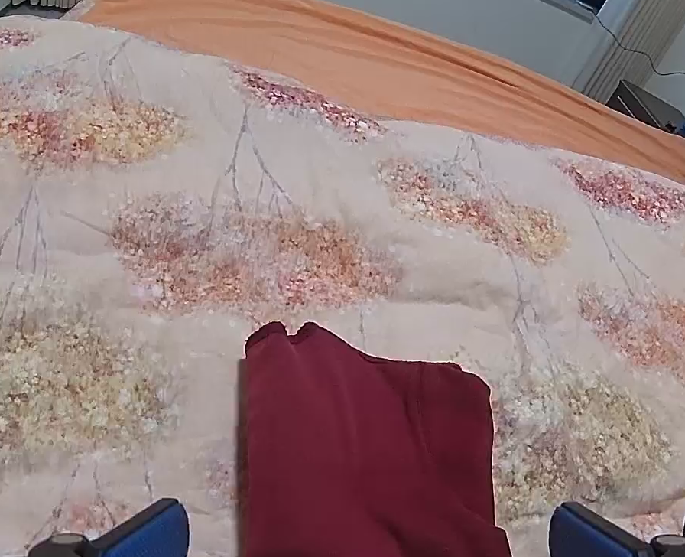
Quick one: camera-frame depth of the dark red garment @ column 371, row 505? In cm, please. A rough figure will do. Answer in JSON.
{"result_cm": 40}
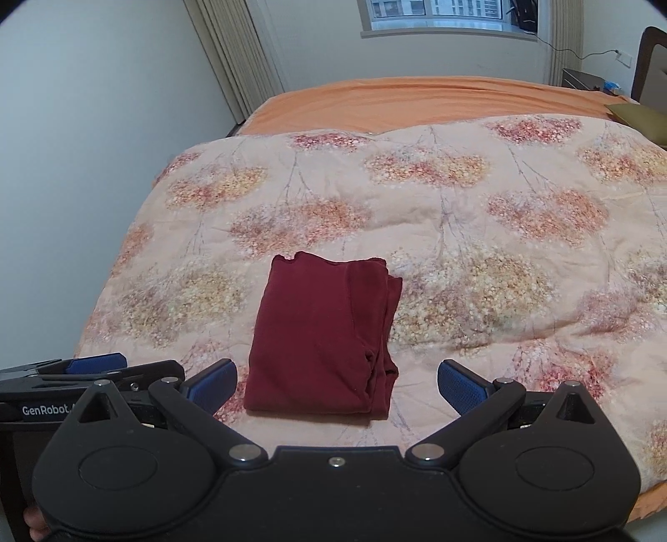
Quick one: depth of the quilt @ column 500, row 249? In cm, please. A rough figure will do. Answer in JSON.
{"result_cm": 50}
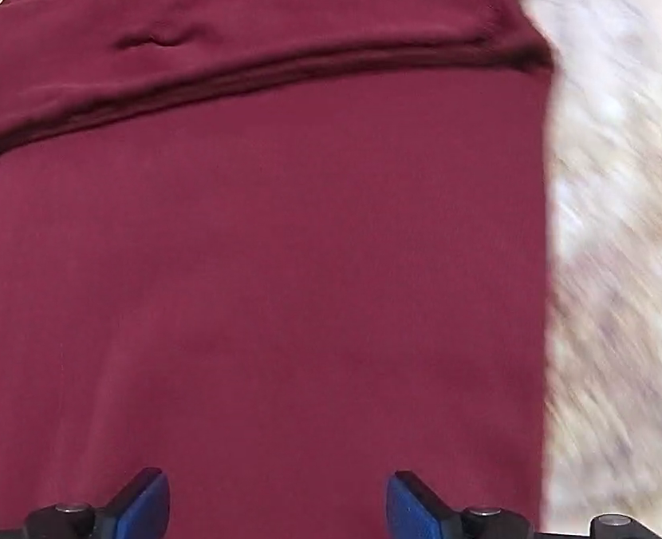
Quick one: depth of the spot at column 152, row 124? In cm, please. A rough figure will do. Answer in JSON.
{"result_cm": 33}
